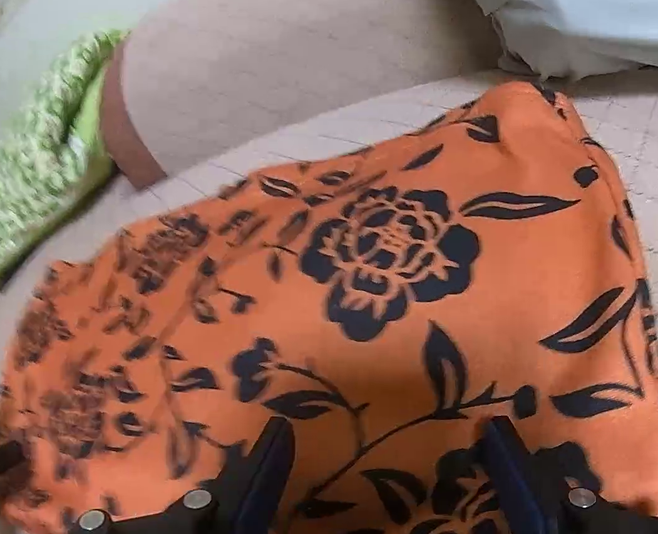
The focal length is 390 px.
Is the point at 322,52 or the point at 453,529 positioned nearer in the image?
the point at 453,529

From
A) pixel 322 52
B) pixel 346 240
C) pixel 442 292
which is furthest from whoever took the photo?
pixel 322 52

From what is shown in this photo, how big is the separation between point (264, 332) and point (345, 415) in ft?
0.18

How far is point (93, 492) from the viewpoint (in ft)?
0.50

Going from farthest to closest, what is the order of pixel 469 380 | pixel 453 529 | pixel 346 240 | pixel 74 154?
1. pixel 74 154
2. pixel 346 240
3. pixel 469 380
4. pixel 453 529

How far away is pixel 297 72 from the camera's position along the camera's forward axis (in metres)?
0.37

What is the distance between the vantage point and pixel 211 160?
40.5 cm

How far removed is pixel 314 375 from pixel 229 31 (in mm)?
382

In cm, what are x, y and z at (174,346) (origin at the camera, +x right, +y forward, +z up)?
(-8.2, 18.8, -3.9)

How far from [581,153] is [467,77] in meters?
0.20

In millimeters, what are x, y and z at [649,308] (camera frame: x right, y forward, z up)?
(104, 93, -10)

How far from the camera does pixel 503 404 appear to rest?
10.3 centimetres

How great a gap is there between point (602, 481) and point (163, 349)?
0.20 metres

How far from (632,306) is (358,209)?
12.6 cm

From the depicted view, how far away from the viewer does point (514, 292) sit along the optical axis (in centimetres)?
11.8

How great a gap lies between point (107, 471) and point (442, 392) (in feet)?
0.57

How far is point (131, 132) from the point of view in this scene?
0.43 m

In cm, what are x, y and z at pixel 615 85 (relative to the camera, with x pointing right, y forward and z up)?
(21.1, 21.2, 15.2)

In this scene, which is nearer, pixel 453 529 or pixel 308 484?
pixel 453 529

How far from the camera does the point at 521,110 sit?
6.51 inches

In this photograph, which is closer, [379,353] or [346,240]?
[379,353]

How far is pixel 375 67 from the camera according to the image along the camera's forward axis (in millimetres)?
355

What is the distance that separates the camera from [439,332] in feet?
0.41
